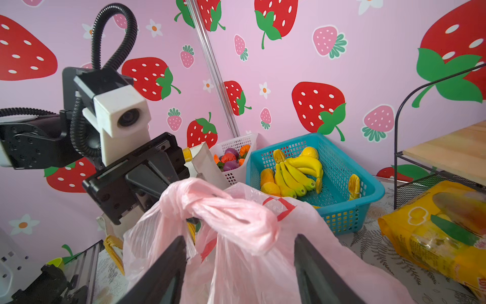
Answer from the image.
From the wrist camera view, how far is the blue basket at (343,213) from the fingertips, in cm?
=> 30.2
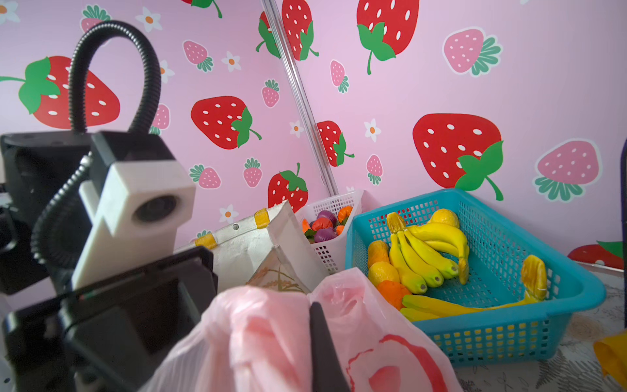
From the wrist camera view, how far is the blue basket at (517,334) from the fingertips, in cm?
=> 28.0
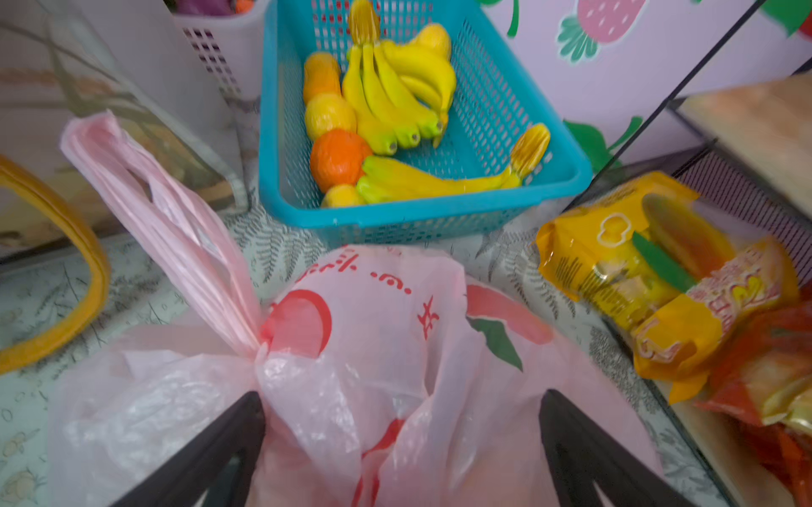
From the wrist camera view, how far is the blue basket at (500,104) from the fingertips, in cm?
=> 32.7
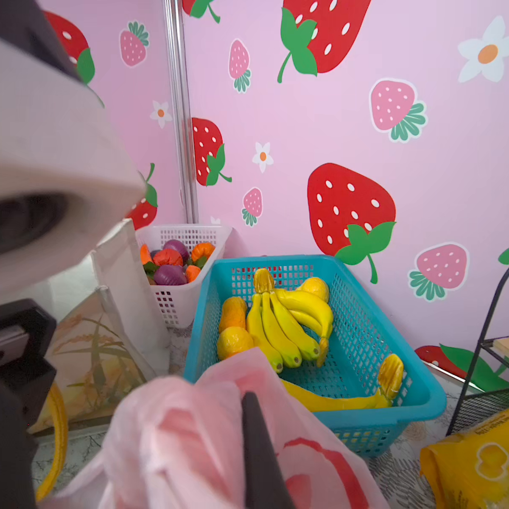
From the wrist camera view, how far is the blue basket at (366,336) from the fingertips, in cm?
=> 36.9
